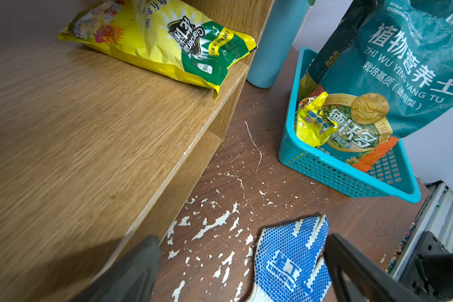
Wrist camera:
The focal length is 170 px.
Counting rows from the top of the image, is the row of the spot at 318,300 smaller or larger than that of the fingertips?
Larger
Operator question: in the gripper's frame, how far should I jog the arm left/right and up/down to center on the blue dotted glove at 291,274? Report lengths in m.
Right 0.078 meters, down 0.193 meters
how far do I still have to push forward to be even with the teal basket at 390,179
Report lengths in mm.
218 millimeters
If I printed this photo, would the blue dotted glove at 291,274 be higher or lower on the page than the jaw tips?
Lower
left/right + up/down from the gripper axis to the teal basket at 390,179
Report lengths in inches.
Right 11.9 inches, down 5.0 inches
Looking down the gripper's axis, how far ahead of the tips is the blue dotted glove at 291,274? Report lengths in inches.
3.5 inches
